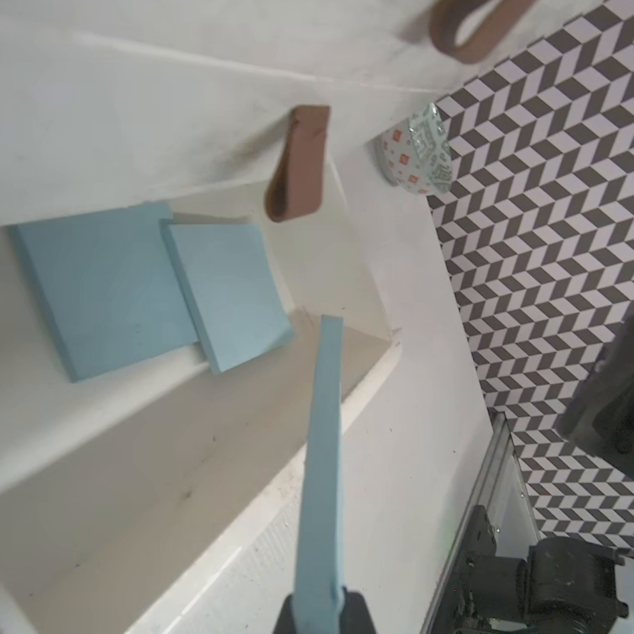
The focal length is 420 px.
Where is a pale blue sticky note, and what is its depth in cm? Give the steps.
Pixel: (95, 258)
Edges: (40, 304), (176, 275)
Span in pixels = √((176 − 40)² + (304 − 275)²) = 139 px
Physical span ≈ 7.0 cm
Distance from the camera = focal length × physical span / span in pixels = 420 × 7.0 / 139 = 21.2 cm
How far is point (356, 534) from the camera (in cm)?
35.4
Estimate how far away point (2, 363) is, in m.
0.170
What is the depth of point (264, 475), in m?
0.191
